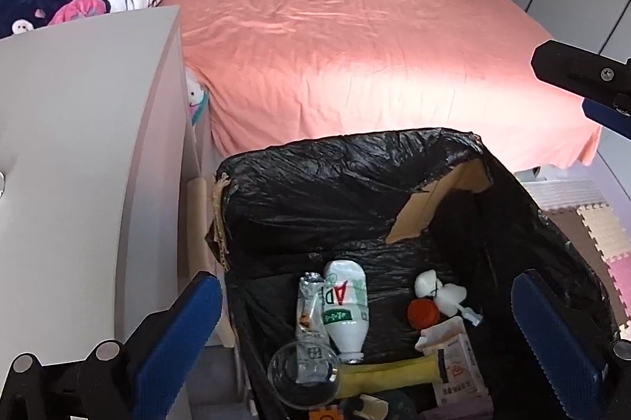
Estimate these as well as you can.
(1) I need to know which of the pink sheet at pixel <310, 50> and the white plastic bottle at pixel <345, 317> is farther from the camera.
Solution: The pink sheet.
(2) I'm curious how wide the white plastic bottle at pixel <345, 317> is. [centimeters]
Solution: 5.9 centimeters.
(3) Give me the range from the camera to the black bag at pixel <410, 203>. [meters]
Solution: 0.494 meters.
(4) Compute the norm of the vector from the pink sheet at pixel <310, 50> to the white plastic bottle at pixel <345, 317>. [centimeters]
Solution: 69.0 centimeters.
